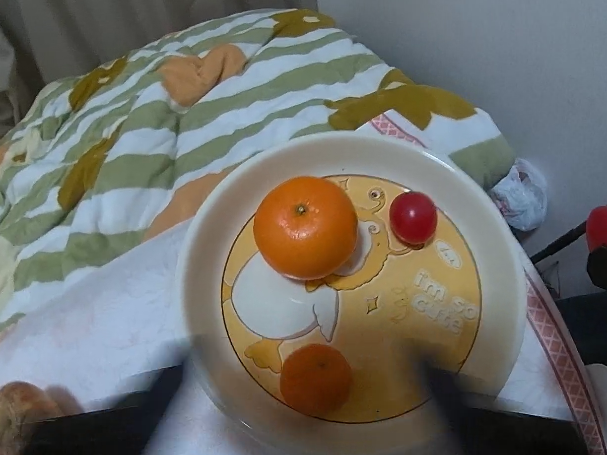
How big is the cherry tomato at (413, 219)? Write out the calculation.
Real span ≈ 3.5 cm
Edges: (413, 191), (413, 248)
Apparent span = 248 − 191 = 57 px
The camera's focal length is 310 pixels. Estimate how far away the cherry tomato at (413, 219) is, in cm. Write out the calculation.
Distance from the camera = focal length × real span ÷ apparent span = 310 × 3.5 ÷ 57 = 19.0 cm
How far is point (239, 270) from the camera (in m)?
0.189
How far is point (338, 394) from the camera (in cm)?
14.2
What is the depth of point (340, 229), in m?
0.156
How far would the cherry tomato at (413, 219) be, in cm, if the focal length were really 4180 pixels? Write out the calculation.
Distance from the camera = focal length × real span ÷ apparent span = 4180 × 3.5 ÷ 57 = 256.7 cm
